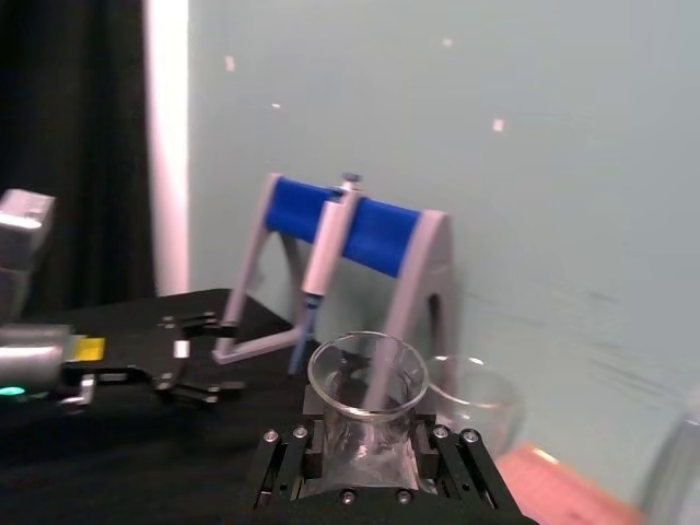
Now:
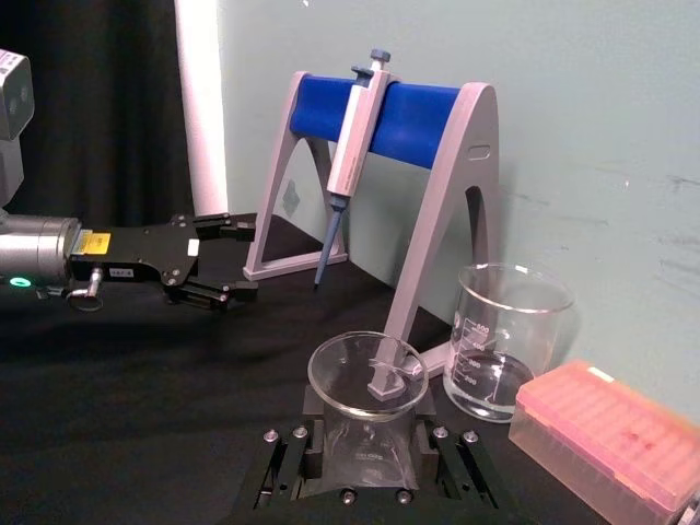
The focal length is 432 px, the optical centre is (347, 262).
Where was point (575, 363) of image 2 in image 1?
[524, 445]
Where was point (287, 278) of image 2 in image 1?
[256, 360]
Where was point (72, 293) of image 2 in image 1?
[66, 400]
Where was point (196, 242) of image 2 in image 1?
[184, 343]
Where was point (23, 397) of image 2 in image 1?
out of view
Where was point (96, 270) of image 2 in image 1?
[89, 376]
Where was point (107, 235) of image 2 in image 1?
[101, 341]
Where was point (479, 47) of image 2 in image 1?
[433, 169]
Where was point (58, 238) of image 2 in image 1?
[54, 348]
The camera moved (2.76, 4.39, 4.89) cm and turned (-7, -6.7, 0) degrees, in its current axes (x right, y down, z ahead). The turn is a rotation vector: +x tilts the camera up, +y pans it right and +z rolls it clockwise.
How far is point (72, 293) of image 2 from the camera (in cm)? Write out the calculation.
In image 1: (66, 400)
Lens distortion: small
Corrected for the turn = (66, 400) rotated by (7, 6.7, 0) degrees = (140, 337)
Parallax in x = 140 - 72 = 68 px
Pixels from centre = 140 - 347 = -207 px
Depth = (focal length * move right - pixels from centre * move ahead) / parallax = (432 * 2.76 - (-207) * 4.89) / 68 = (1192.32 - (-1012.23)) / 68 = 2204.55 / 68 = 32.4 cm
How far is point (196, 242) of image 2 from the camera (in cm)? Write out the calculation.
In image 1: (184, 343)
Lens distortion: small
Corrected for the turn = (184, 343) rotated by (7, 6.7, 0) degrees = (241, 287)
Parallax in x = 241 - 196 = 45 px
Pixels from centre = 241 - 347 = -106 px
Depth = (focal length * move right - pixels from centre * move ahead) / parallax = (432 * 2.76 - (-106) * 4.89) / 45 = (1192.32 - (-518.34)) / 45 = 1710.66 / 45 = 38.0 cm
